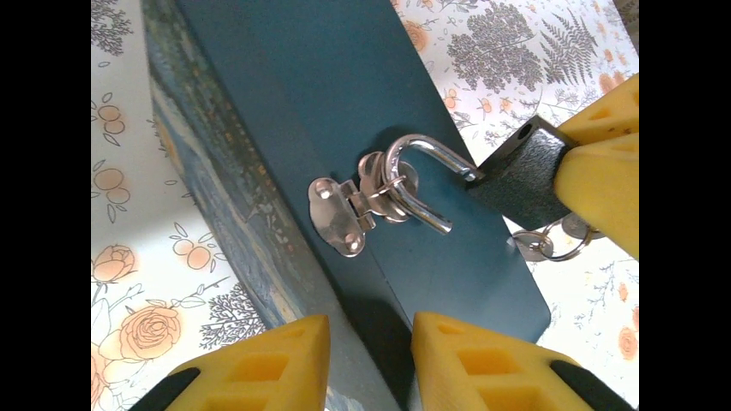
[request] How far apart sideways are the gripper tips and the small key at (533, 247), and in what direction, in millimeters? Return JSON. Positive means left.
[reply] {"left_mm": -64}
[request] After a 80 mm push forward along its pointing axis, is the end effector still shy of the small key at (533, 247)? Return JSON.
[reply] {"result": false}
